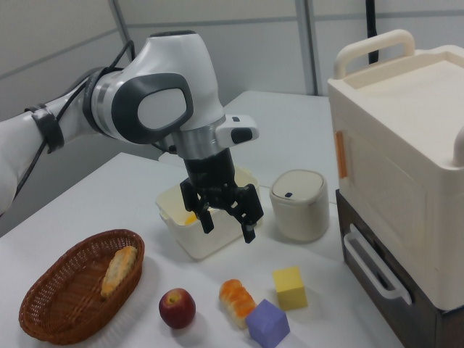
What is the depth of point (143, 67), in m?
0.570
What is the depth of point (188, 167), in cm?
68.0
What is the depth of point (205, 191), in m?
0.723
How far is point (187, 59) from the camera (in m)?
0.591
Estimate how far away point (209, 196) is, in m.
0.723
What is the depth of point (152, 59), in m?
0.576
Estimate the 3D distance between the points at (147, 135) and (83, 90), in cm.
13.1
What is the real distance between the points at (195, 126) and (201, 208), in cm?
16.6
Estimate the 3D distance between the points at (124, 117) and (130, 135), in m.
0.027
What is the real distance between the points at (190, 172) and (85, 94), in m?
0.190
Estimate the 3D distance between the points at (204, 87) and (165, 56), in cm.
6.9
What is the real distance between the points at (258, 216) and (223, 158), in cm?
10.9
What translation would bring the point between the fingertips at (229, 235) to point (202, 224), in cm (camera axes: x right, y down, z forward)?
-4.7, -1.7, 1.2
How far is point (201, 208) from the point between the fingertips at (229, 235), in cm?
7.0
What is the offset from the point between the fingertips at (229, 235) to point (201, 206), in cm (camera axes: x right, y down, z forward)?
-4.6, -5.1, -2.2
